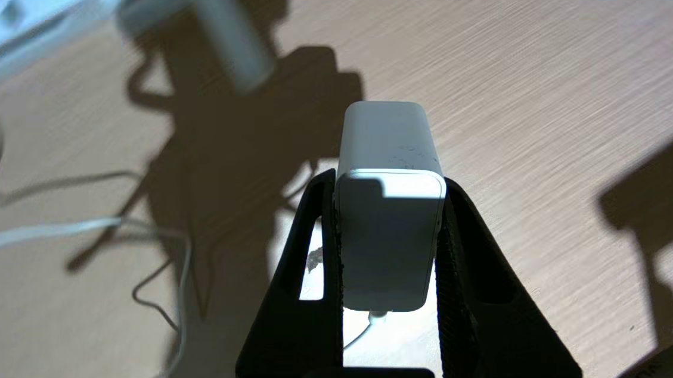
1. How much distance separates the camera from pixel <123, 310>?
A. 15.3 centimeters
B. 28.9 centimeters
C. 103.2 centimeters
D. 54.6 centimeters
B
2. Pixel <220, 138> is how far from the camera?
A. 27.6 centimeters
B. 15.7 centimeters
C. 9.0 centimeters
A
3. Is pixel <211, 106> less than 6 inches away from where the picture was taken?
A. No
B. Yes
A
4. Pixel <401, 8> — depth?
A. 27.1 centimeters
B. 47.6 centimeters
A
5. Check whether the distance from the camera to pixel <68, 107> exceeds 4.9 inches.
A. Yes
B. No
A
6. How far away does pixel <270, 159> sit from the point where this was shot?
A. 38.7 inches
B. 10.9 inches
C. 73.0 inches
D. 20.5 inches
B
